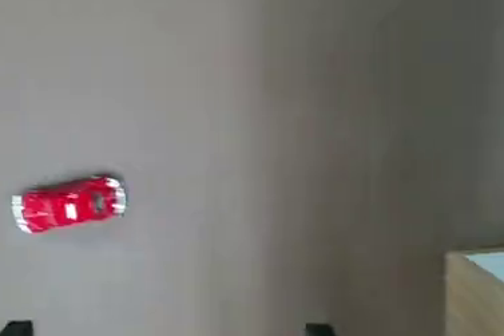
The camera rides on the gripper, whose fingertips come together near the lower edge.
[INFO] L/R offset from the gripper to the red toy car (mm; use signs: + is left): +109
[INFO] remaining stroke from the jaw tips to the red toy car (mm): 393
